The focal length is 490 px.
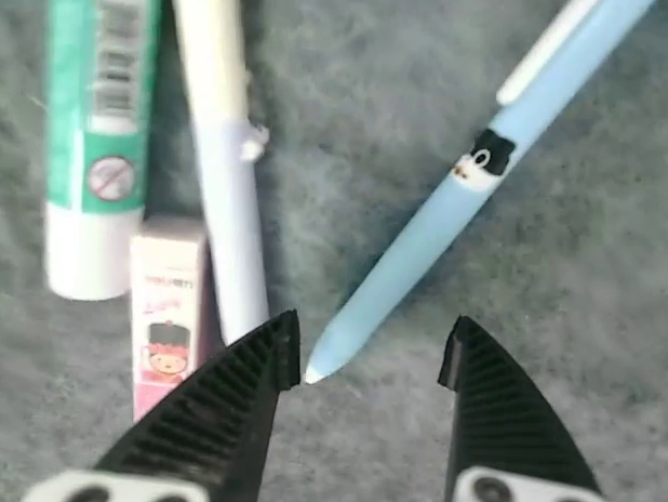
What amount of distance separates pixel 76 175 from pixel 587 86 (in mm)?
114

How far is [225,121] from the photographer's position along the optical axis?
0.106m

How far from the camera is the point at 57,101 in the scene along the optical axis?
10.1 centimetres

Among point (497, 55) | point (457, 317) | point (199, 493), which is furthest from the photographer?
point (457, 317)

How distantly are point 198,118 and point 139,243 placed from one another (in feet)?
0.104

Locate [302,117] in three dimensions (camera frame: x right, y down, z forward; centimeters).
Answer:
(-0.7, -3.1, 11.5)

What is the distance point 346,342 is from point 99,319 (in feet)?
0.229

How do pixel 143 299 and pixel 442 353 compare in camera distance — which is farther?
pixel 442 353

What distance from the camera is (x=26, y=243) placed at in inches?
5.09

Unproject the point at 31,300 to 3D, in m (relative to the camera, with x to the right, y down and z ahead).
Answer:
(-0.083, 0.014, 0.136)

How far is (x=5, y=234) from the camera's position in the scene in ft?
0.421

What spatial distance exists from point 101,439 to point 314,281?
3.52 inches

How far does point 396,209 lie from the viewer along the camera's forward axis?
12.3cm

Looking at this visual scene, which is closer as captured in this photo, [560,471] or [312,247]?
[560,471]

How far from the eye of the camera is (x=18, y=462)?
0.162m

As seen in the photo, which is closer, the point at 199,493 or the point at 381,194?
the point at 199,493

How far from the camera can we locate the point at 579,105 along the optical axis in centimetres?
11.2

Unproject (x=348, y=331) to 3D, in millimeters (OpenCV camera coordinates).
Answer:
(4, 21, 127)

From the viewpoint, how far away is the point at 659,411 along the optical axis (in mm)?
144

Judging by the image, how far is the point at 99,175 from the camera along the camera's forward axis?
105 mm

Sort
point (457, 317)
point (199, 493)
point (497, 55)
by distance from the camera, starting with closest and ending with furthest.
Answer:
point (199, 493)
point (497, 55)
point (457, 317)

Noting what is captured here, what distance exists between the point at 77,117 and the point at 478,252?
0.097m

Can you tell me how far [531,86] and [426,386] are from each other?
8.6 cm
